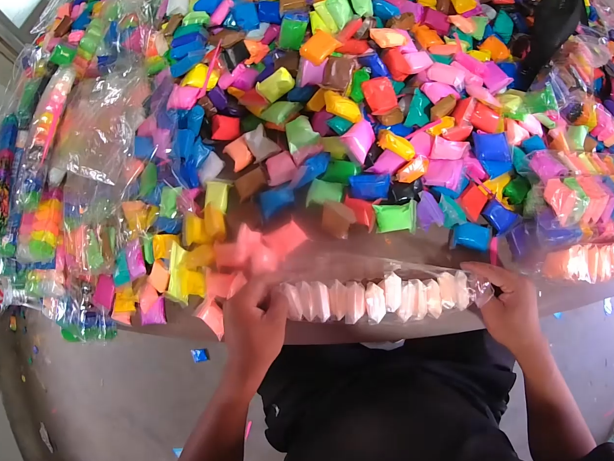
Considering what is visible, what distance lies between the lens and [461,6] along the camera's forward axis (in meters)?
0.368

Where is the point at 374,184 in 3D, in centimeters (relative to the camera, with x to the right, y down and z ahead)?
(9.6, -6.7, 42.1)

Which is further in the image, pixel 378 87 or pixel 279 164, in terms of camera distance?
pixel 279 164

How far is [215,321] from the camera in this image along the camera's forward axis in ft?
1.476

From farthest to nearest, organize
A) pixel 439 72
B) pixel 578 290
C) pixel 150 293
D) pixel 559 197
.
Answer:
pixel 578 290 → pixel 150 293 → pixel 439 72 → pixel 559 197

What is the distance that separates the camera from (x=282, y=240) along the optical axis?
0.445 meters

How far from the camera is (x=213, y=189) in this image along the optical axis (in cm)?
48.9

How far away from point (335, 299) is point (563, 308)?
1102mm

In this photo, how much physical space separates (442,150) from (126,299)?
1.985 ft

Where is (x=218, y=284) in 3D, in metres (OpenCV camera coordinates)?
(-0.142, 0.084, 0.458)

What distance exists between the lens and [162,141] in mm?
482

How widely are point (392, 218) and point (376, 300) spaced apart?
12.3 cm

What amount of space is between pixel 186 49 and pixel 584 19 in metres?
0.847

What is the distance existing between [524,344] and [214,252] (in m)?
0.461

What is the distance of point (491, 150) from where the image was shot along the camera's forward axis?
0.385m

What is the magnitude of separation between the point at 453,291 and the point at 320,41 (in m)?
0.413

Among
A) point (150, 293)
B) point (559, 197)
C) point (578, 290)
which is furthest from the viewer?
point (578, 290)

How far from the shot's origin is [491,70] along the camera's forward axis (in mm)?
387

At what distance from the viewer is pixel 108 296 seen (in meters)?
0.472

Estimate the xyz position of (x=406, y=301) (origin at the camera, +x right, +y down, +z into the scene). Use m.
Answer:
(0.128, 0.093, 0.370)

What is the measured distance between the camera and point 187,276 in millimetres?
448

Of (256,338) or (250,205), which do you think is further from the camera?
(250,205)

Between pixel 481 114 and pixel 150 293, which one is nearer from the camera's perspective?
pixel 481 114
